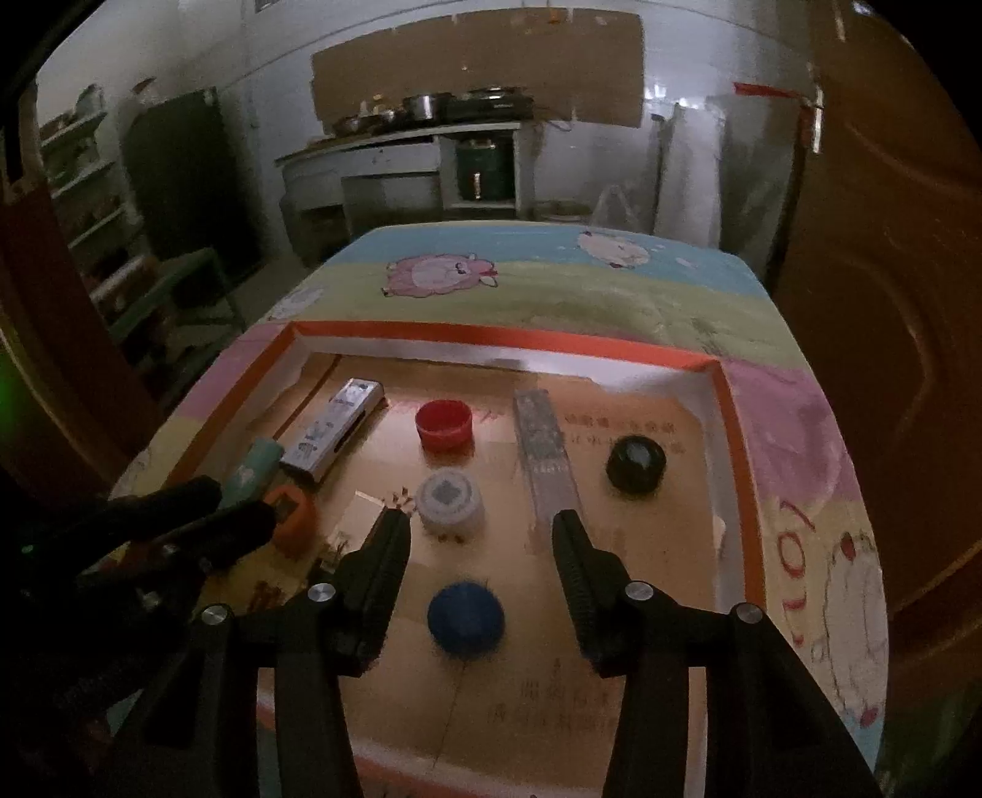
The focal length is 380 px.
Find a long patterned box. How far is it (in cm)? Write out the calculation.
Position in the image: (544, 457)
Edge pixels: (524, 471), (570, 463)
Size in pixels = √((570 − 524)² + (471 − 463)²) = 47 px
Actual size ≈ 2.0 cm
Depth = focal length × actual size / size in pixels = 380 × 2.0 / 47 = 16.2 cm
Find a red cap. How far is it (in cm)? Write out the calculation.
Position in the image: (444, 424)
Edge pixels: (416, 426), (471, 426)
Size in pixels = 471 − 416 = 55 px
Actual size ≈ 3.0 cm
Depth = focal length × actual size / size in pixels = 380 × 3.0 / 55 = 20.7 cm
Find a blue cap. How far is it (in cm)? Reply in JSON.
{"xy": [464, 617], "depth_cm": 12.8}
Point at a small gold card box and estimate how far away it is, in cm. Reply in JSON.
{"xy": [363, 518], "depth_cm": 15.4}
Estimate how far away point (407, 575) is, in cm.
15.5
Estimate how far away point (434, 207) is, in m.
1.648
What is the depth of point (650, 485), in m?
0.168
